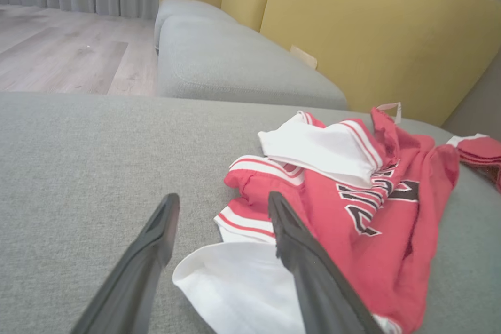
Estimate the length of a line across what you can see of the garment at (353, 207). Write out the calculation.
Actual span ≈ 16.9 cm
Endpoints: (247, 155), (435, 248)
Apparent span = √((435 − 247)² + (248 − 155)²) = 210 px
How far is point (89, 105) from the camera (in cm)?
31.4
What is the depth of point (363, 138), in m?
0.252
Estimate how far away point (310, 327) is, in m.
0.064
